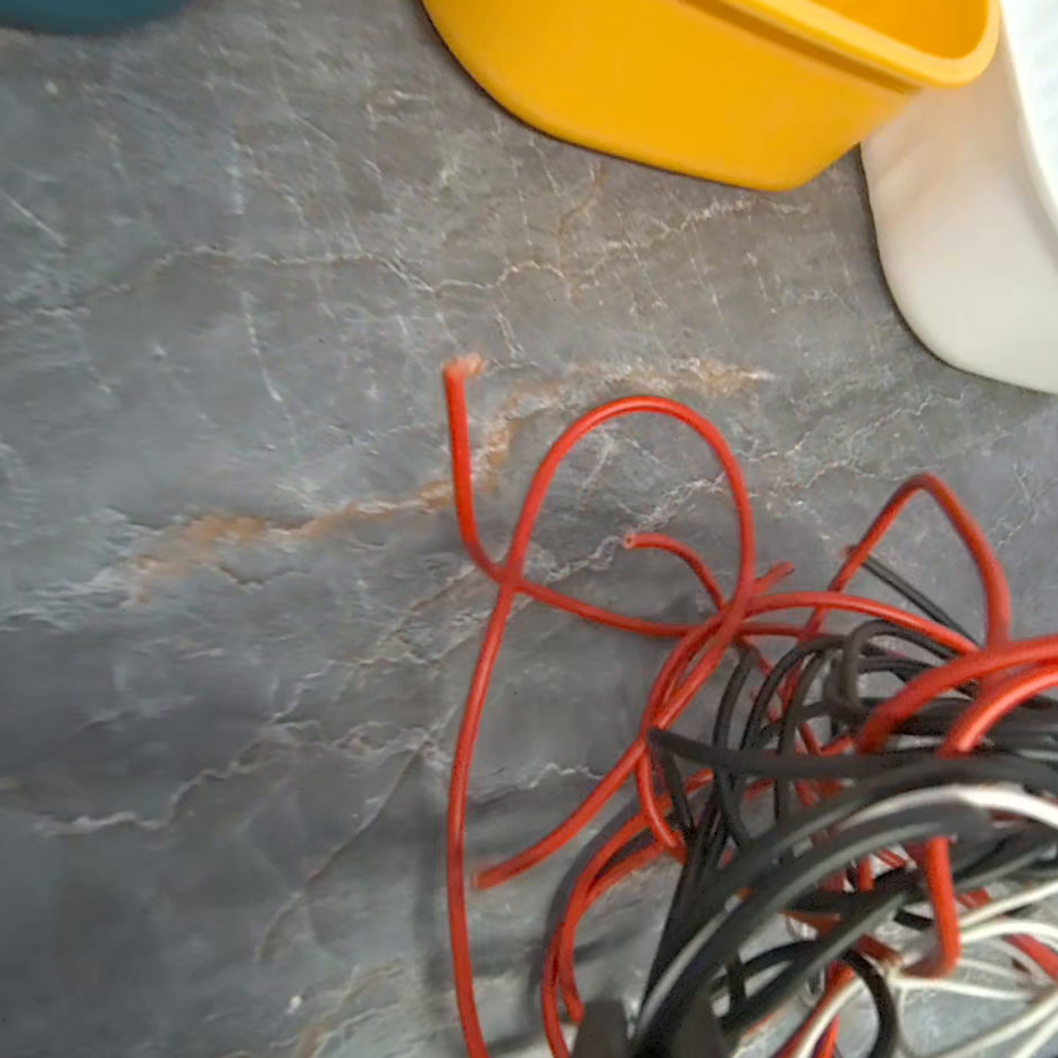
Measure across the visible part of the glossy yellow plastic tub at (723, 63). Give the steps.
Real size ≈ 13.5 cm
Edges: (463, 65), (985, 65)
Size in the image = 985 − 463 = 522 px
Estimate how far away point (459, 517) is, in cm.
17.1
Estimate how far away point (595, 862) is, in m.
0.170
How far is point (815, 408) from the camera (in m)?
0.244
